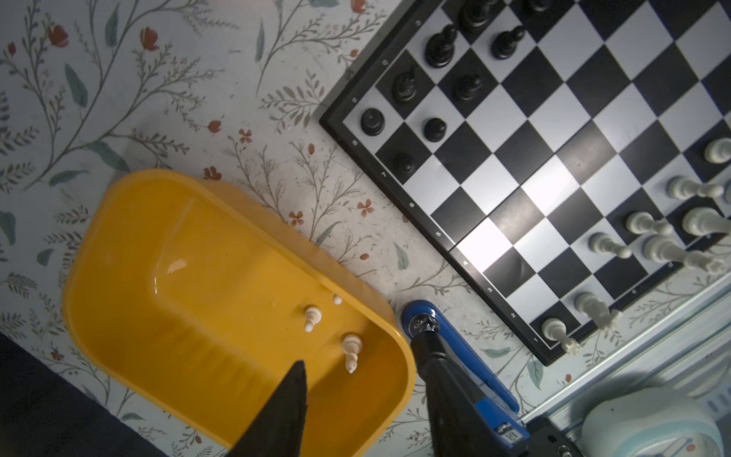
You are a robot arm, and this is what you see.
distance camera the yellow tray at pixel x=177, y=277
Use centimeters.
approximately 24.2 centimeters
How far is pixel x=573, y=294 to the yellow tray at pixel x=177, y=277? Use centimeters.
approximately 35.4 centimeters
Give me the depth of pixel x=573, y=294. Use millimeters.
approximately 215 millimeters
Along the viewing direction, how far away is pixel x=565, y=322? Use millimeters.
approximately 222 millimeters
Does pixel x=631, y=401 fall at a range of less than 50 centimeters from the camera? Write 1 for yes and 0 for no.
1
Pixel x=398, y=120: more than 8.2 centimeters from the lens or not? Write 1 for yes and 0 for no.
1
